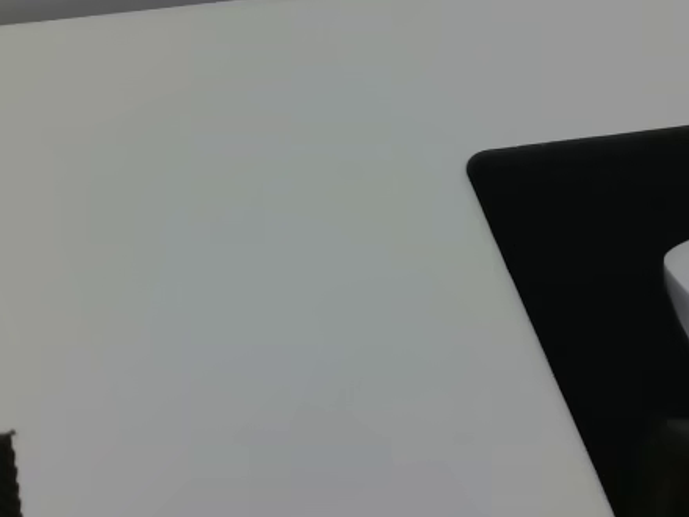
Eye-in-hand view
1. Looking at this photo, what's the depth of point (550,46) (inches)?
Depth: 26.4 in.
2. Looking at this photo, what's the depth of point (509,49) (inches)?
Depth: 26.2 in.
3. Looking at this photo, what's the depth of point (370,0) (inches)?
Depth: 27.1 in.
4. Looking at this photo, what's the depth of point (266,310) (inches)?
Depth: 19.8 in.
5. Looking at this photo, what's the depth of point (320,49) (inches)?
Depth: 25.5 in.
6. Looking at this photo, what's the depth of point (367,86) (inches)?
Depth: 24.7 in.
